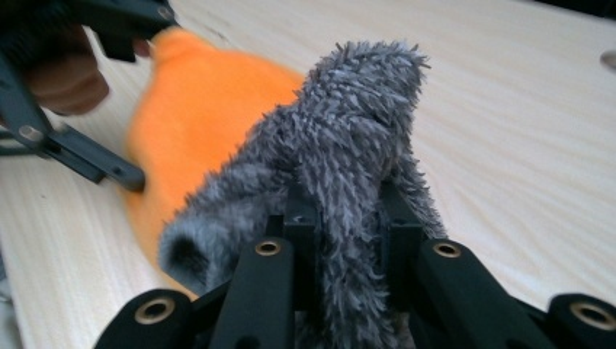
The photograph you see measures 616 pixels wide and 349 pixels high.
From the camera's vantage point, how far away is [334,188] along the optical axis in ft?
0.258

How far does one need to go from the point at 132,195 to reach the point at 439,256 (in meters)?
0.143

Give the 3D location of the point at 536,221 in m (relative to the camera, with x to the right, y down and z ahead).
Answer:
(0.148, 0.031, 0.202)

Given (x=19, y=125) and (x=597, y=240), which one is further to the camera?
(x=597, y=240)

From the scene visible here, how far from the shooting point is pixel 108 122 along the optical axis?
292 mm

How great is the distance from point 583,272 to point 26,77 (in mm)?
321

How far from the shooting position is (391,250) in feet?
0.234

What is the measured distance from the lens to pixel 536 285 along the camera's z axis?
6.92 inches

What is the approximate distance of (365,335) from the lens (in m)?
0.069

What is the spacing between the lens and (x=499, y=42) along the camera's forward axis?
1.149 feet

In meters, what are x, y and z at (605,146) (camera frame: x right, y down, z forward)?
(0.229, -0.022, 0.241)

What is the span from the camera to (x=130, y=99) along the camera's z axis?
31.4 cm

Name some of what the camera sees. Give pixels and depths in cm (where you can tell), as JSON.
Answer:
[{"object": "grey cloth", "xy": [349, 138], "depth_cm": 8.0}, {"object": "orange plush", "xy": [196, 109]}]

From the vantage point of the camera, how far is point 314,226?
0.071 m

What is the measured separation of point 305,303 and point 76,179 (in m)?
0.253

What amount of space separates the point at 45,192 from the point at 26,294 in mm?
85

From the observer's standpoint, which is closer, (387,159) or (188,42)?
(387,159)
